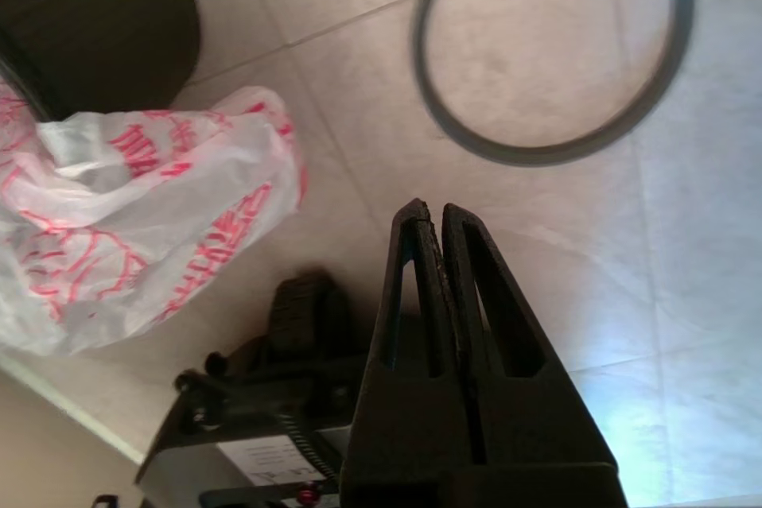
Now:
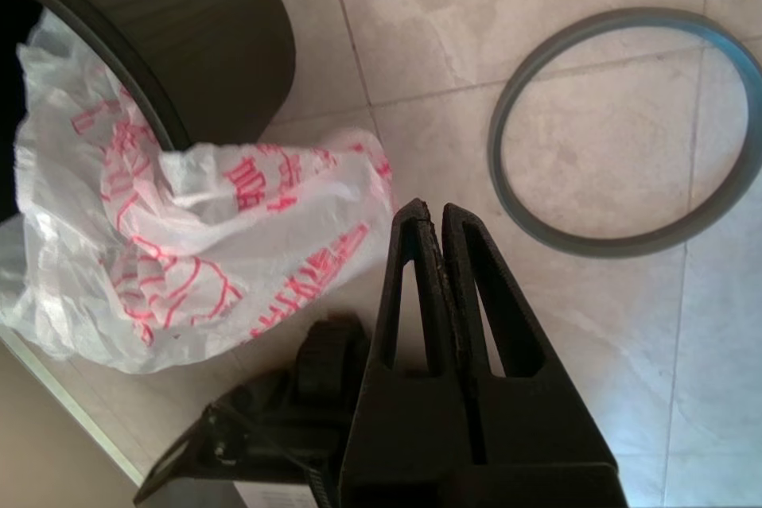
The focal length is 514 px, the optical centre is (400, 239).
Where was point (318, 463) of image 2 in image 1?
[295, 411]
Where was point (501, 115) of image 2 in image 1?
[419, 32]
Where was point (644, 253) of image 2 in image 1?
[593, 152]
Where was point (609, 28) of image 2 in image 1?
out of view
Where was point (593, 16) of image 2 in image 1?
out of view
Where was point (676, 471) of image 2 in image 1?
[669, 370]
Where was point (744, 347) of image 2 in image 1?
[712, 233]
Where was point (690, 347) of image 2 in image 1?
[658, 242]
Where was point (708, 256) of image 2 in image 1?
[658, 145]
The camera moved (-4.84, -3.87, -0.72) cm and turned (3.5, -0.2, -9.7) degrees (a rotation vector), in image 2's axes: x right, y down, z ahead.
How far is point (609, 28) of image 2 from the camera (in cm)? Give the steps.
Match in image 1: out of view, so can't triangulate
Depth by eye ≈ 43.4 cm
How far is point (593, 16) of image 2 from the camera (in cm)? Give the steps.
Match in image 1: out of view, so can't triangulate
Depth by eye ≈ 43.5 cm
